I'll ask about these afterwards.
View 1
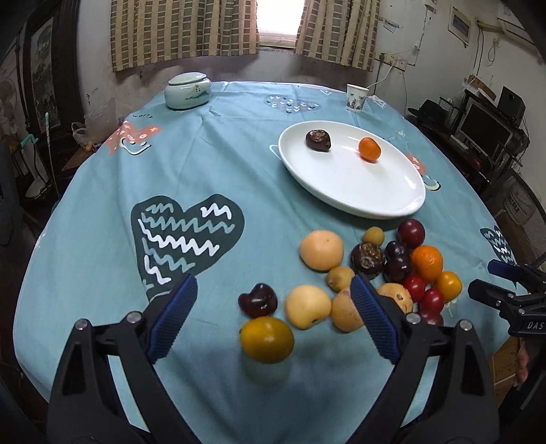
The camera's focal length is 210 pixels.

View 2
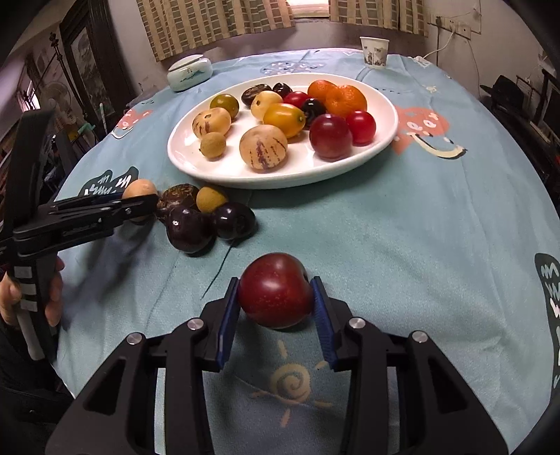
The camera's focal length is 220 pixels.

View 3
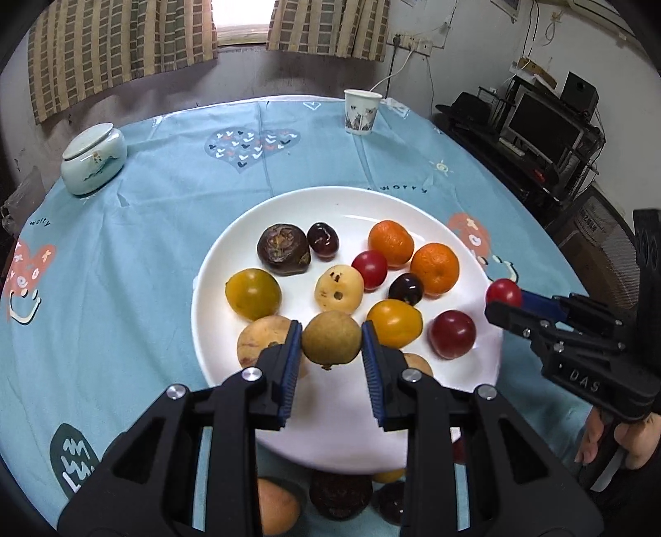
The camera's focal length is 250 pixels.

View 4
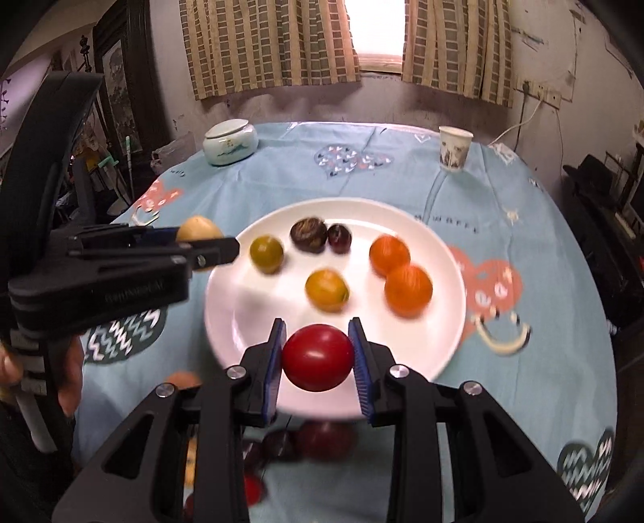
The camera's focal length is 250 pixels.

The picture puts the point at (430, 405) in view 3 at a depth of 6.2 cm.
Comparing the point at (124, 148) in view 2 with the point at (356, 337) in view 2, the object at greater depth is the point at (124, 148) in view 2.
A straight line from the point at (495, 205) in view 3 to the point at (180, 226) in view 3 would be 44.2 cm long.
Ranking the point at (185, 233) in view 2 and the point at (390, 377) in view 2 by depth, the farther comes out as the point at (185, 233) in view 2.
